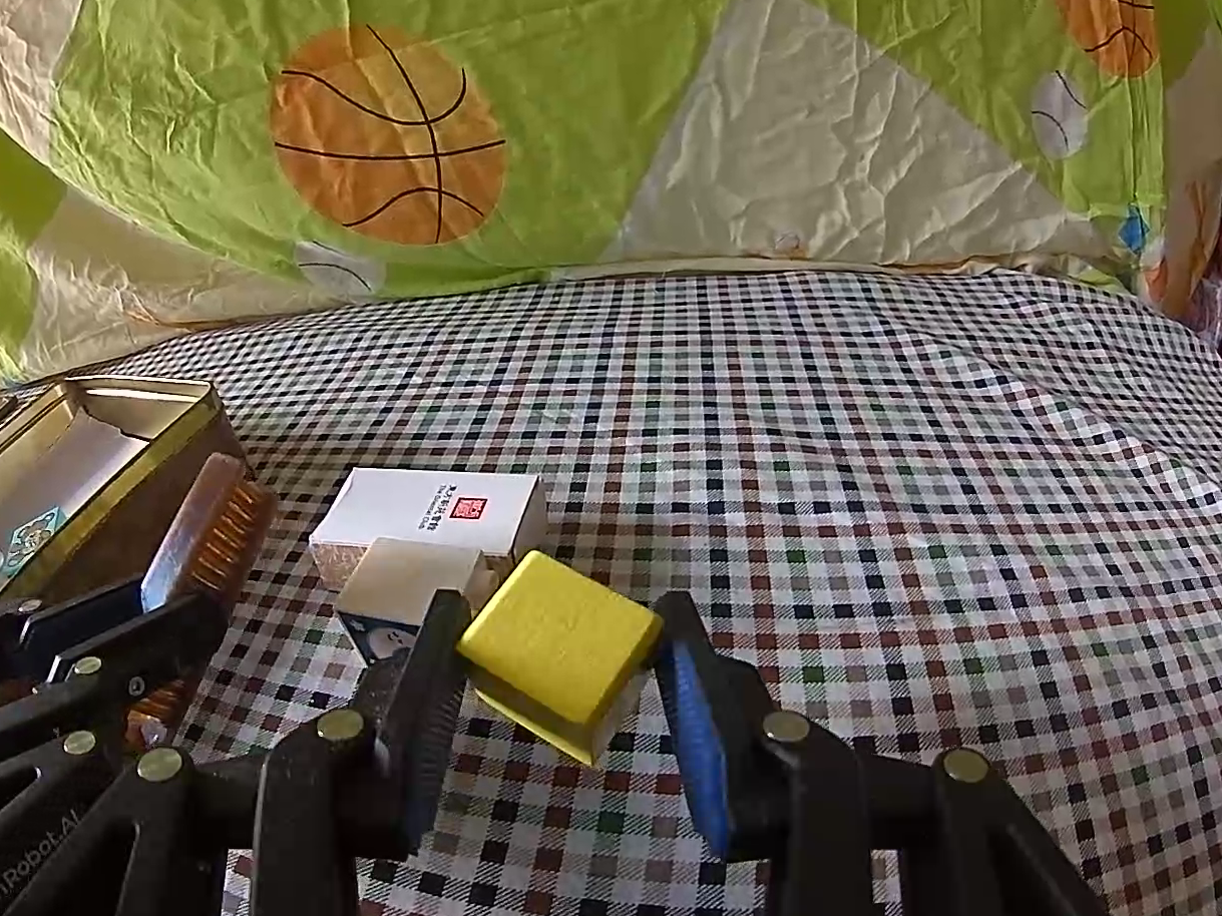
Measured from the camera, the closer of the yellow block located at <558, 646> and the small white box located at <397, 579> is the yellow block.
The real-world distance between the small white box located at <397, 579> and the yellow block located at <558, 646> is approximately 9 cm.
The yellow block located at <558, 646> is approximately 3 cm in width.
